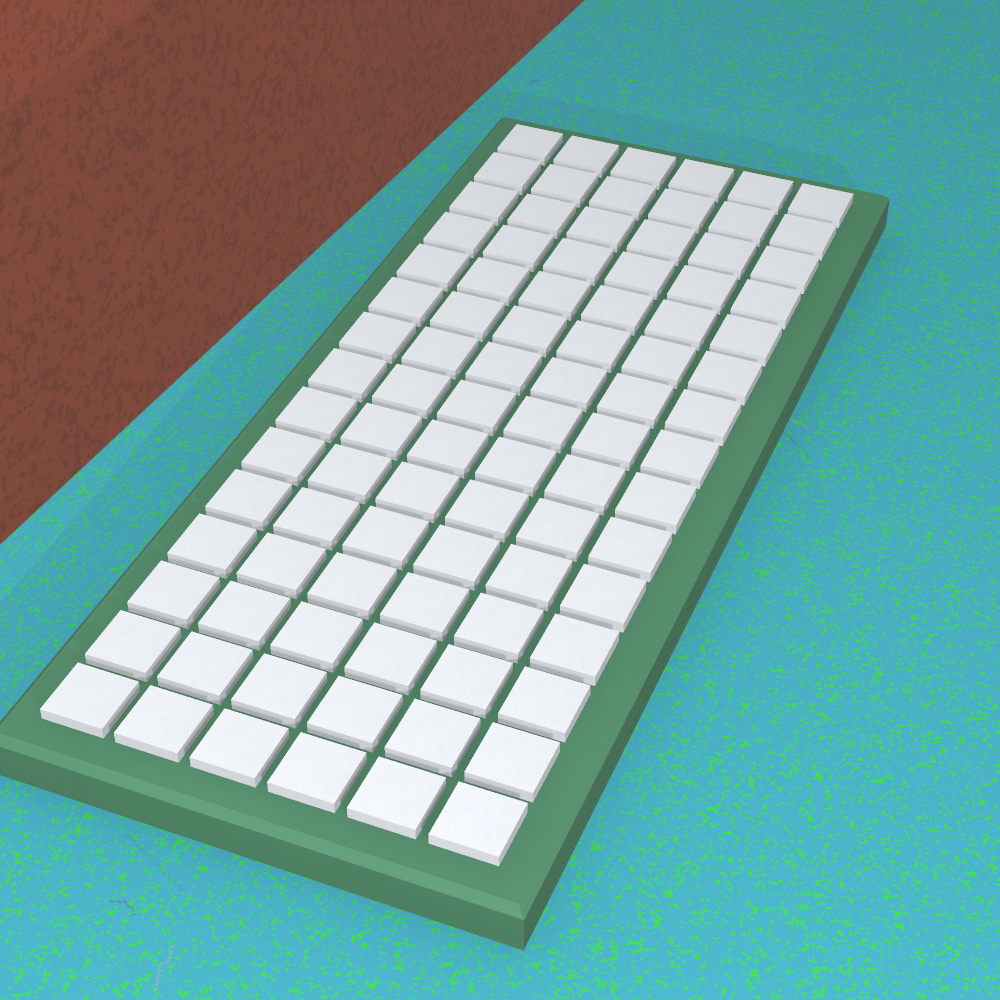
Measure the straight-line distance from pixel [419, 323] to the keyboard at pixel [461, 531]. Tell me briefly.
Just about 9.2 cm.

What's farther from the viewpoint: pixel [353, 261] or the keyboard at pixel [461, 531]? Tell me briefly.
I think pixel [353, 261].

Report the depth value at pixel [227, 391]. Tell me briefly.
Depth: 57.3 cm.

How far apart, point to point, are pixel [419, 141] and pixel [613, 47]? Tell me briefly.
About 58.4 cm apart.

